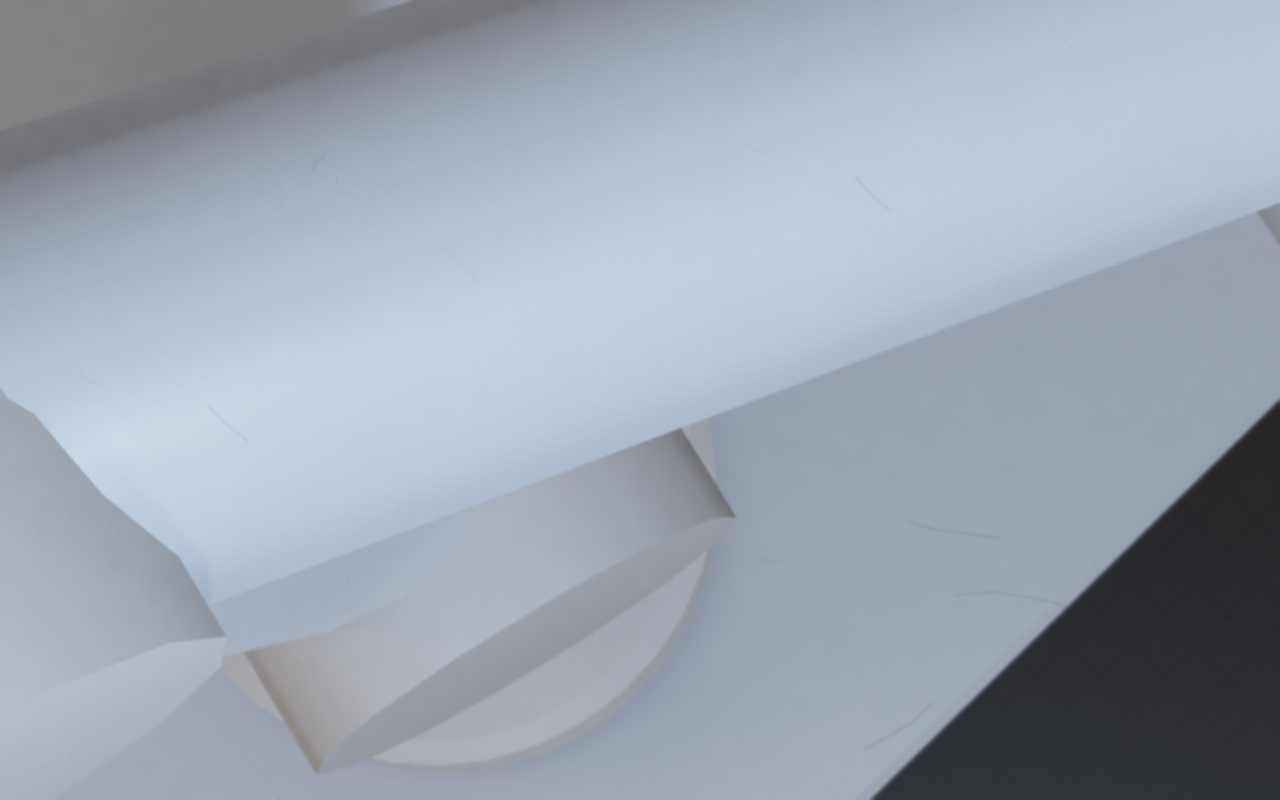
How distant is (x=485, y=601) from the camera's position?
0.539 meters

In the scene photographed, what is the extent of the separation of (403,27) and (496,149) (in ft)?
0.077

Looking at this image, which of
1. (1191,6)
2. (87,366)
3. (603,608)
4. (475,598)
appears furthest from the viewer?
(603,608)

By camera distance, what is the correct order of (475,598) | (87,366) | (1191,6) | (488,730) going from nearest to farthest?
(87,366)
(1191,6)
(475,598)
(488,730)

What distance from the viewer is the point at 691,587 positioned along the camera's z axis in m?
0.655

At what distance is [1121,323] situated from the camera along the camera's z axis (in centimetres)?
69.2

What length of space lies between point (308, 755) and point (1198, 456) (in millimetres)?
205

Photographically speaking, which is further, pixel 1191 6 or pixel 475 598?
pixel 475 598

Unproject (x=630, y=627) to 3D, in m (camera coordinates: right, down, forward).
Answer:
(-0.002, 0.042, 0.651)

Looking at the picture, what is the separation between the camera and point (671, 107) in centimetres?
41.6

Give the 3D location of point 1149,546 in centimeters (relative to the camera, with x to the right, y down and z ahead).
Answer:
(20.5, 5.9, 141.4)

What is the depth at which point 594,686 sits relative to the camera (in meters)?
0.650

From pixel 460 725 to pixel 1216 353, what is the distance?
16.7 centimetres

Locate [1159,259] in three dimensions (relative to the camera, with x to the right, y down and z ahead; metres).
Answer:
(0.103, -0.028, 0.693)

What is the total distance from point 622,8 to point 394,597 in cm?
14.3

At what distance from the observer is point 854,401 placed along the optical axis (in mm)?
691

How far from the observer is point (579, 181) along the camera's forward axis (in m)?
0.410

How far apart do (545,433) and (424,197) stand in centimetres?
3.4

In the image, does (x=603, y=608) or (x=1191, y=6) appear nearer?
(x=1191, y=6)

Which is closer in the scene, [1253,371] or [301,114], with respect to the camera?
[301,114]

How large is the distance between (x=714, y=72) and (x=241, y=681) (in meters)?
0.266

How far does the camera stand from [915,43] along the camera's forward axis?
1.403 ft

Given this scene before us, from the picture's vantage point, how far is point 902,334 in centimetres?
44.6
